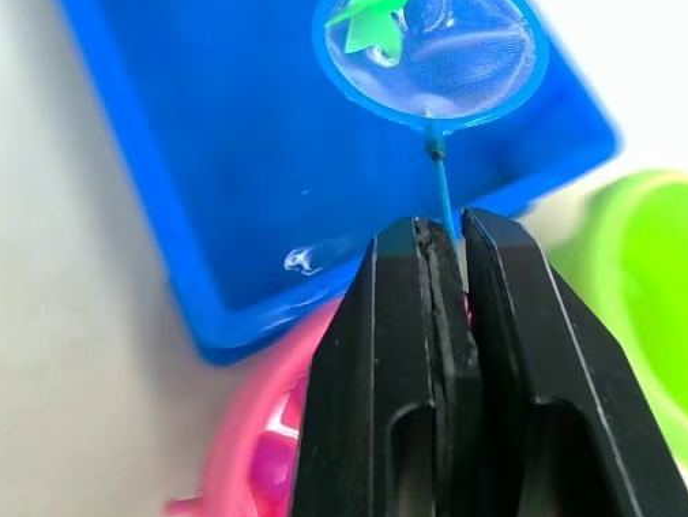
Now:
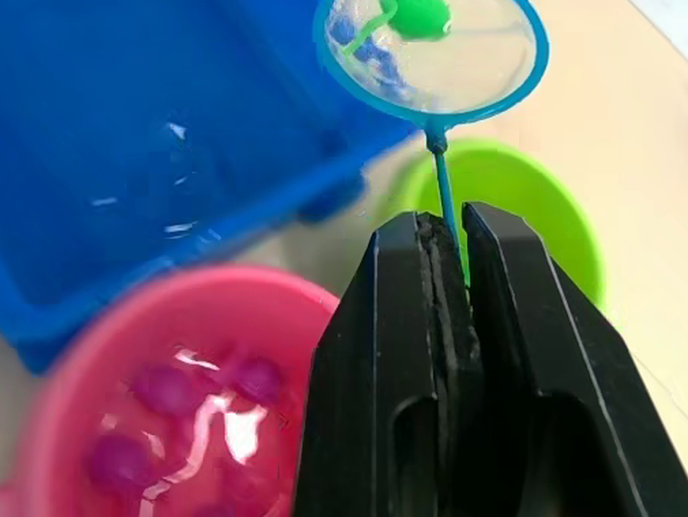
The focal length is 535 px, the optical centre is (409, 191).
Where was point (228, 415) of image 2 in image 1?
hidden
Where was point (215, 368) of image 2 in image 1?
hidden
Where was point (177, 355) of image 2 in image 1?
hidden
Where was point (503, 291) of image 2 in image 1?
on the gripper
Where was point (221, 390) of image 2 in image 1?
hidden
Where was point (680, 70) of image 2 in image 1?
out of view
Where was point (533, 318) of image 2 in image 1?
on the gripper
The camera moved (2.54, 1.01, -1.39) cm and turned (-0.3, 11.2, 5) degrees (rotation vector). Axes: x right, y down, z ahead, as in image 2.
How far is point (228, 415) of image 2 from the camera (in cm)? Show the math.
Same point in image 1: hidden, so can't triangulate
Estimated depth: about 21.7 cm
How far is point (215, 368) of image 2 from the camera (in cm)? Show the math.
Same point in image 1: hidden, so can't triangulate
Estimated depth: about 21.7 cm
